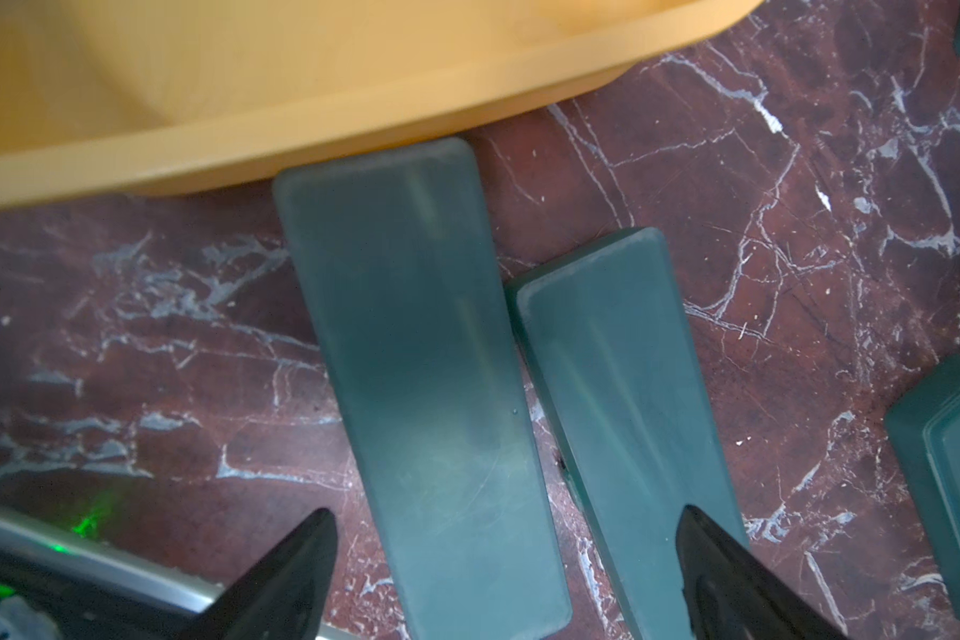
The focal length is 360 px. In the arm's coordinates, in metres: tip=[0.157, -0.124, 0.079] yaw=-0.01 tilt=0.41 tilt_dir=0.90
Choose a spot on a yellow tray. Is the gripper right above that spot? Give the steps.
Yellow tray: pixel (151, 96)
Going straight down, the gripper lands at: (474, 439)
Gap right in the picture ≈ -0.107 m
Gap up in the picture ≈ 0.118 m
Picture right, in the arm's axes = (cos(yaw), sin(yaw)) = (cos(-0.01), sin(-0.01)) = (1.000, -0.010)
Picture up, in the arm's axes = (-sin(yaw), cos(yaw)) = (0.010, 1.000)
Move = gap right × picture right + gap up × picture up = -0.107 × (1.000, -0.010) + 0.118 × (0.010, 1.000) = (-0.106, 0.119) m
New position = tip + move = (0.157, -0.124) + (-0.106, 0.119) = (0.051, -0.005) m
Length of the move = √((-0.106)² + 0.119²) = 0.159 m
Lined up (within 0.02 m)? 0.159 ≥ 0.02, so no
